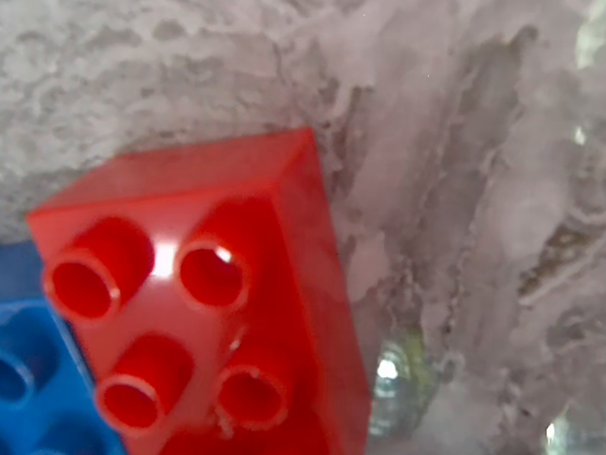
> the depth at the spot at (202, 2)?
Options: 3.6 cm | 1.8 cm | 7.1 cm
7.1 cm
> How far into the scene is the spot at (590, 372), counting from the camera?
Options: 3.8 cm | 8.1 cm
8.1 cm
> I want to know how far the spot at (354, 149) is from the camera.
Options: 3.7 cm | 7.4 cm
7.4 cm
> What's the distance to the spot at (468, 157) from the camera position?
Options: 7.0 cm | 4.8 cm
7.0 cm
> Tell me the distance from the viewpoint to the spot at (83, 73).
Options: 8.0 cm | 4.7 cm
8.0 cm
